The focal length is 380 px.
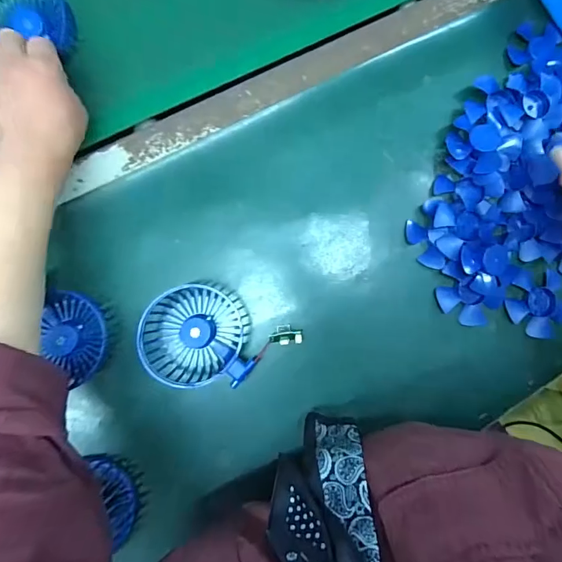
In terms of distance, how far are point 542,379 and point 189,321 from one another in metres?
0.36

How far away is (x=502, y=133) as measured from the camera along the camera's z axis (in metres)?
0.36

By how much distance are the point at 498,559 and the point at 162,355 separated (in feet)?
0.98

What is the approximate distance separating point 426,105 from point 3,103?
0.39 m

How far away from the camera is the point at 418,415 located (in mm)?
400

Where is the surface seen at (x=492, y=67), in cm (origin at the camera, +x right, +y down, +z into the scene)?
(24.4, -24.7, 38.2)

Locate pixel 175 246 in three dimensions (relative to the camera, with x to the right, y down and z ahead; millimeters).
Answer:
(-101, -39, 405)

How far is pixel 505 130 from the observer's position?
14.00 inches

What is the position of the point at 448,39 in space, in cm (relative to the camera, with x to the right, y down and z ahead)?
(19.3, -27.9, 38.5)

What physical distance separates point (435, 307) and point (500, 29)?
338 millimetres

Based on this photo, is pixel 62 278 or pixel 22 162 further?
pixel 62 278

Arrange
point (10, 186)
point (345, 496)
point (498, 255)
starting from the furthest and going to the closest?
point (498, 255)
point (10, 186)
point (345, 496)

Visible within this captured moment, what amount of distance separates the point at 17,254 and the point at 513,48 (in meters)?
0.53

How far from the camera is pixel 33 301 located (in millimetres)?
330

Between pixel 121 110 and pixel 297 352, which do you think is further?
pixel 121 110

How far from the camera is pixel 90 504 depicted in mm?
292

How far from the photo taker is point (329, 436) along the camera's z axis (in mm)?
338

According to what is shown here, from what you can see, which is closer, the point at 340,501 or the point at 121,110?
the point at 340,501

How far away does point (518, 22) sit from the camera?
38.0cm

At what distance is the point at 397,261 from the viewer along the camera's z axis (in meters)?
0.40

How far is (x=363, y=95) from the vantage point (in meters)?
0.39

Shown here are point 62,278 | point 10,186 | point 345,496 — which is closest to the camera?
point 345,496

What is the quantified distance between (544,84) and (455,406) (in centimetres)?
35.7
